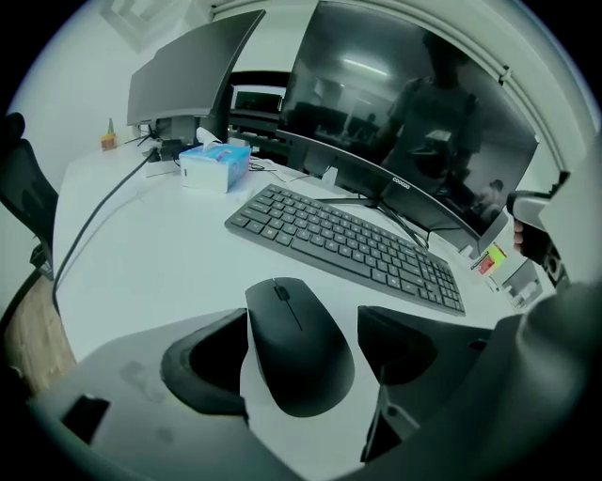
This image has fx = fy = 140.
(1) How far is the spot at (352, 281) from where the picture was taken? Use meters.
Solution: 0.162 m
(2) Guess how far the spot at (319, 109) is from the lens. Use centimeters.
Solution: 23.1 cm
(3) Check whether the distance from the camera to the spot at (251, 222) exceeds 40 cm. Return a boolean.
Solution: False
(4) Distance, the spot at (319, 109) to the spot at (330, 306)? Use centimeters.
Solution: 35.2 cm
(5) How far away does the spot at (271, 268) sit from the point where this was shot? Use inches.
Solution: 5.9 in
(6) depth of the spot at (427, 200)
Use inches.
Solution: 10.2 in
